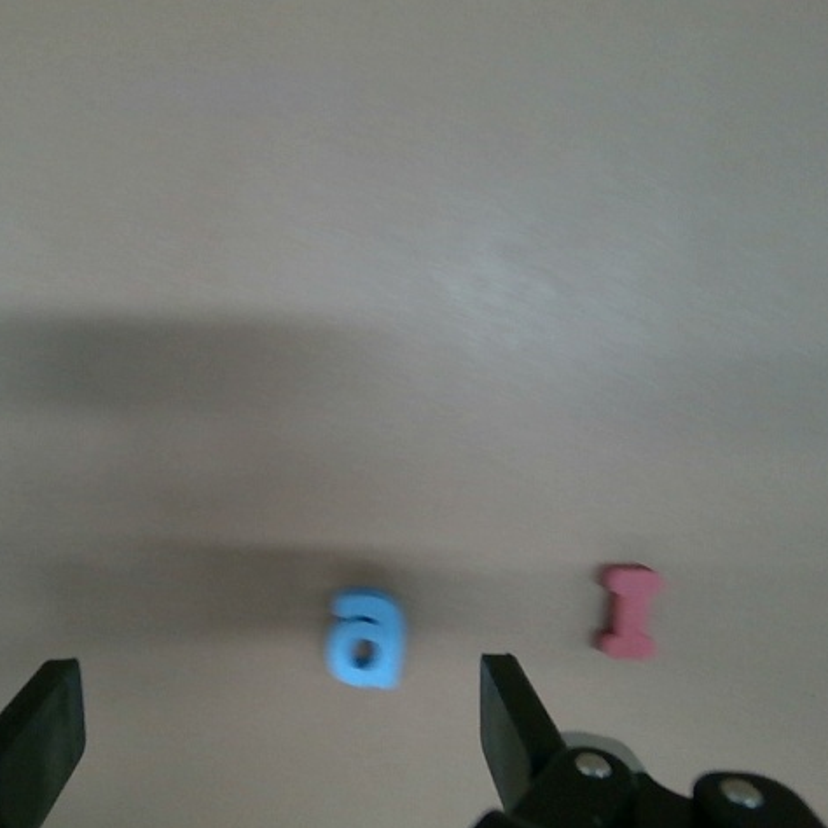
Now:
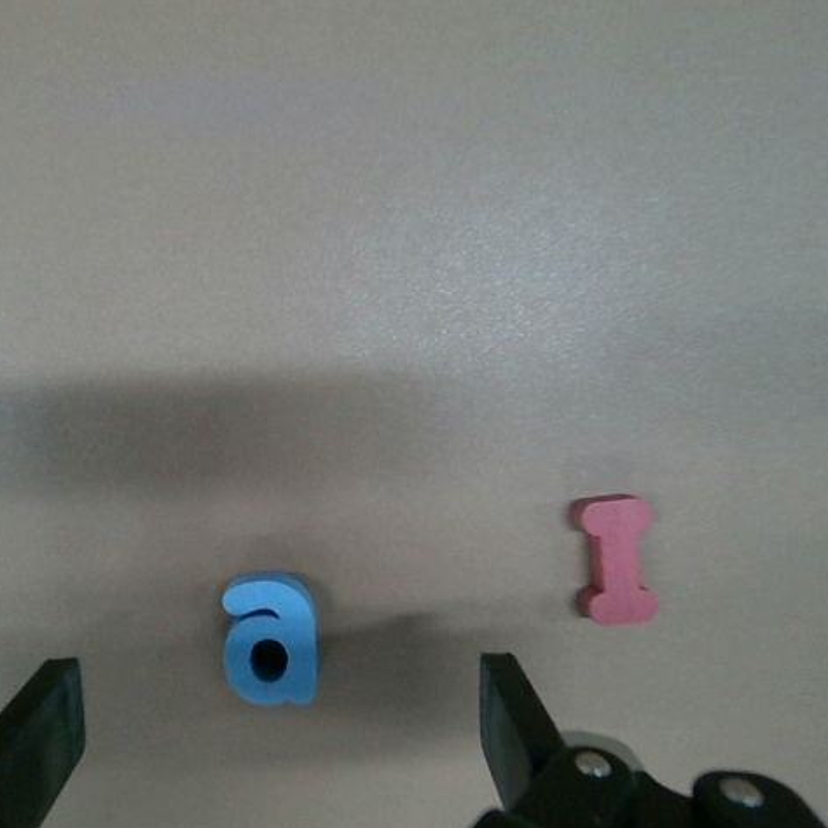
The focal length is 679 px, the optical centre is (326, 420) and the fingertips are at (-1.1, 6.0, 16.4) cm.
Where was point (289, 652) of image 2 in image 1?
[382, 650]
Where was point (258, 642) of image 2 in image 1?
[359, 640]
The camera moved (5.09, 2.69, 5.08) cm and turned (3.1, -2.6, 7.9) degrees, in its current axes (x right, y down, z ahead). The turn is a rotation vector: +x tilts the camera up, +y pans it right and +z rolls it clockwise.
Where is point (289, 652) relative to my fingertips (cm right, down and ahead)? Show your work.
Match in image 1: (382, 650)
Lens distortion: small
With the camera's turn undone = (382, 650) rotated by (-3.1, 2.6, -7.9) degrees = (449, 681)
Parallax in x = 449 - 289 = 160 px
Pixels from centre = 449 - 326 = 123 px
Depth = (focal length × move right - pixels from centre × move ahead) / parallax = (679 × 5.09 - 123 × 5.08) / 160 = (3456.11 - 624.84) / 160 = 2831.27 / 160 = 17.7 cm
Right of the camera = (x - centre x) × depth / focal length = (289 - 326) × 17.7 / 679 = -1.0 cm
Down from the camera = (y - centre y) × depth / focal length = (652 - 420) × 17.7 / 679 = 6.0 cm
Offset = (right, down, depth) - fingertips = (-1.0, 6.0, 17.7) - (-1.1, 6.0, 16.4) = (0.1, 0.0, 1.3) cm
Is that point where the fingertips would close? maybe
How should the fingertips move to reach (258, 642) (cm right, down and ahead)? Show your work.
Match in image 1: (359, 640)
Lens distortion: small
With the camera's turn undone = (359, 640) rotated by (-3.1, 2.6, -7.9) degrees = (424, 673)
Parallax in x = 424 - 258 = 166 px
Pixels from centre = 424 - 326 = 98 px
Depth = (focal length × move right - pixels from centre × move ahead) / parallax = (679 × 5.09 - 98 × 5.08) / 166 = (3456.11 - 497.84) / 166 = 2958.27 / 166 = 17.8 cm
Right of the camera = (x - centre x) × depth / focal length = (258 - 326) × 17.8 / 679 = -1.8 cm
Down from the camera = (y - centre y) × depth / focal length = (642 - 420) × 17.8 / 679 = 5.8 cm
Offset = (right, down, depth) - fingertips = (-1.8, 5.8, 17.8) - (-1.1, 6.0, 16.4) = (-0.7, -0.2, 1.4) cm
Is that point where the fingertips would close? maybe
